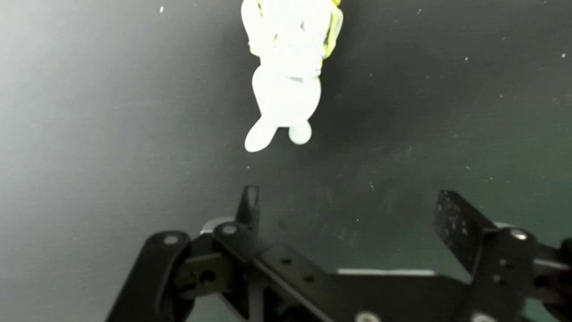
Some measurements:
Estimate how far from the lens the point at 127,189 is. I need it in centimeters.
Around 20.4 centimeters.
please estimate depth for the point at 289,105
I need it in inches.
Around 6.1 inches.
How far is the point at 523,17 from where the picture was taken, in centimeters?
Around 17.2 centimeters.
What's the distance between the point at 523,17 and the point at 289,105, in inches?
Around 5.2 inches.
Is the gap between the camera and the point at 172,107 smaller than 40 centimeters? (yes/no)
Yes.
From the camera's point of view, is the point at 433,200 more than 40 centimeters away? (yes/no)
No.
